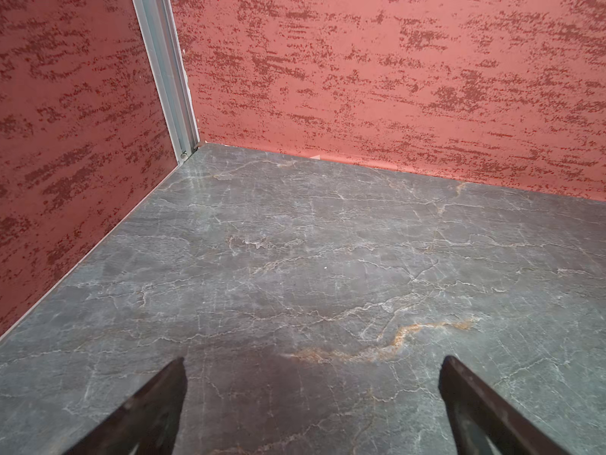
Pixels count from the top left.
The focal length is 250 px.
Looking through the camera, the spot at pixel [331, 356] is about 7.9 inches away.
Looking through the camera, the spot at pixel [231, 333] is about 8.3 inches away.
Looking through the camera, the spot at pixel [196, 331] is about 8.4 inches away.
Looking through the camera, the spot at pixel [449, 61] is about 13.1 inches away.
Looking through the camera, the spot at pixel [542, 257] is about 11.4 inches away.
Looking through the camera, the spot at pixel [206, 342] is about 8.1 inches away.
